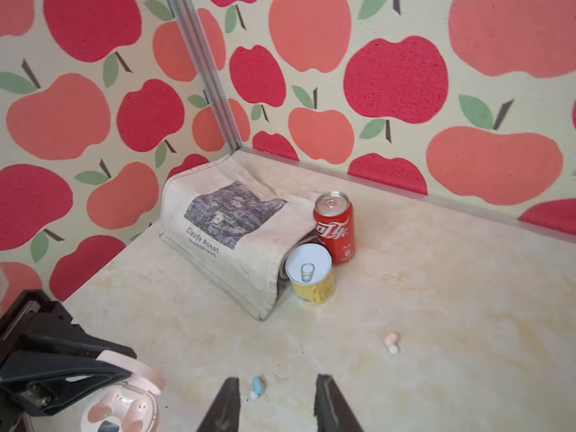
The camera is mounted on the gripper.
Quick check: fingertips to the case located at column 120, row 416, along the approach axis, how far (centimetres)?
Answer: About 6.4 cm.
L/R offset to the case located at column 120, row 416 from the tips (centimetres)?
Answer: About 11.7 cm to the left, I think.
